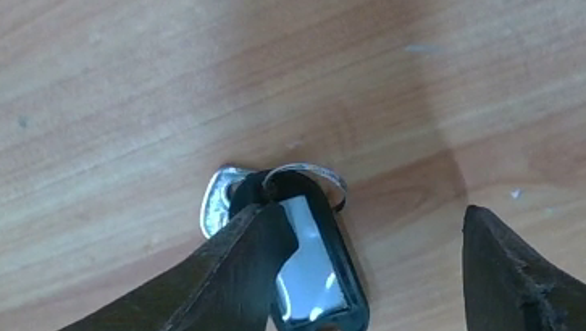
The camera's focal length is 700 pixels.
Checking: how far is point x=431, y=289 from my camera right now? 0.163 meters
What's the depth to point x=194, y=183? 0.156 meters
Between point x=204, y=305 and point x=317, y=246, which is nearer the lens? Point x=204, y=305
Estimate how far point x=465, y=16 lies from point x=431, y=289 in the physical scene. 0.065 meters
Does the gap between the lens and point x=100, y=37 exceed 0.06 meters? Yes
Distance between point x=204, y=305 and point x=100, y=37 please 0.072 meters
